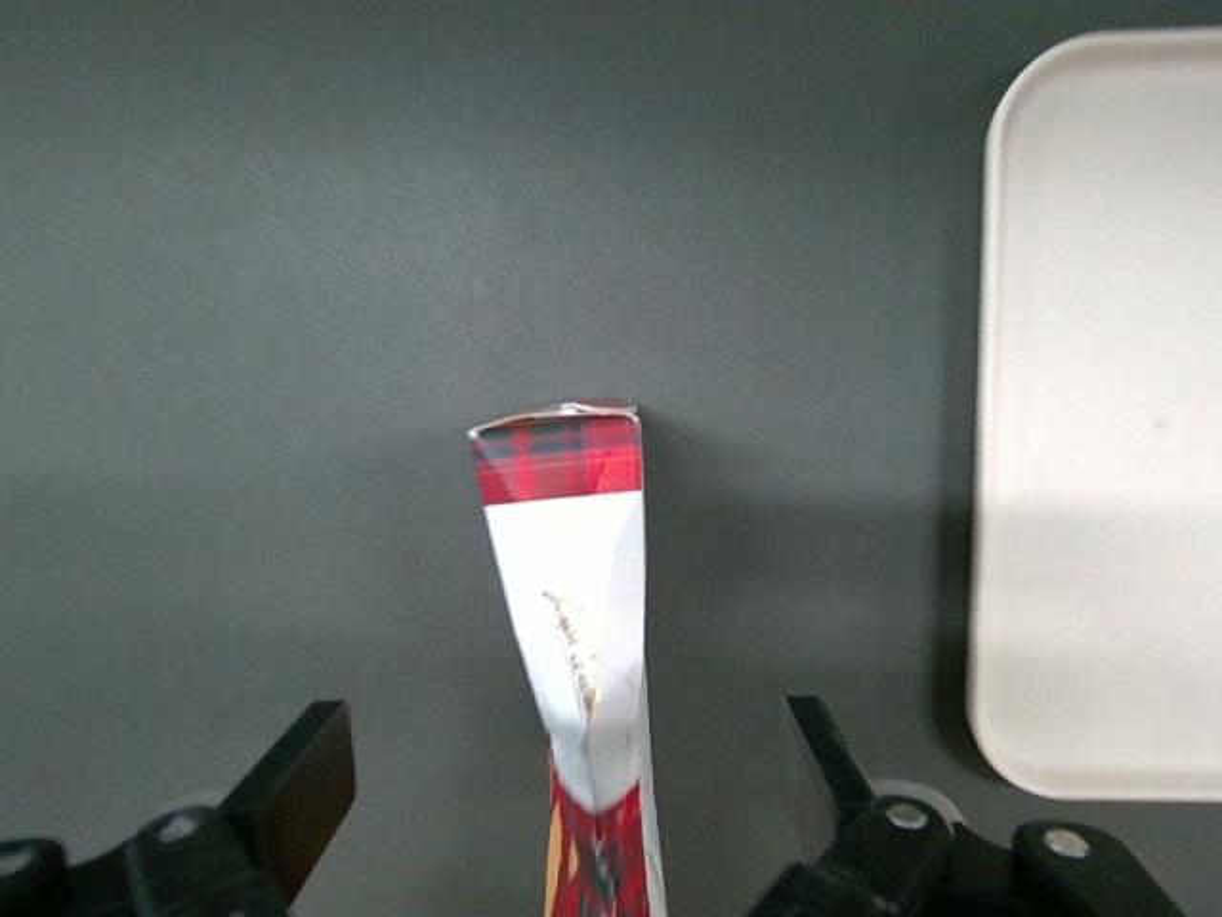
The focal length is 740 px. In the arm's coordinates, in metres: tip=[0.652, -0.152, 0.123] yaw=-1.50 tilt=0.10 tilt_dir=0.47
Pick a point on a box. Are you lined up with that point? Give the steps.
Box: pixel (569, 574)
Going straight down, the gripper lands at: (565, 691)
Error right in the picture ≈ 0.002 m
Error up in the picture ≈ 0.028 m
Picture right, in the arm's axes = (cos(yaw), sin(yaw)) = (cos(-1.50), sin(-1.50)) = (0.071, -0.997)
Picture up, in the arm's axes = (-sin(yaw), cos(yaw)) = (0.997, 0.071)
Move = error right × picture right + error up × picture up = 0.002 × (0.071, -0.997) + 0.028 × (0.997, 0.071) = (0.028, 0.000) m
Target = tip + move = (0.652, -0.152) + (0.028, 0.000) = (0.680, -0.152) m
Length of the move = √(0.028² + 0.000²) = 0.028 m
Lined up (within 0.02 m)? 0.028 ≥ 0.02, so no
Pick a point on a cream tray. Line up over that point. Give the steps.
Cream tray: pixel (1108, 438)
Going straight down, the gripper lands at: (565, 691)
Error right in the picture ≈ 0.187 m
Error up in the picture ≈ 0.053 m
Picture right, in the arm's axes = (cos(yaw), sin(yaw)) = (cos(-1.50), sin(-1.50)) = (0.071, -0.997)
Picture up, in the arm's axes = (-sin(yaw), cos(yaw)) = (0.997, 0.071)
Move = error right × picture right + error up × picture up = 0.187 × (0.071, -0.997) + 0.053 × (0.997, 0.071) = (0.066, -0.183) m
Target = tip + move = (0.652, -0.152) + (0.066, -0.183) = (0.718, -0.335) m
Length of the move = √(0.066² + (-0.183)²) = 0.195 m
Lined up before the move (within 0.02 m)? 0.195 ≥ 0.02, so no
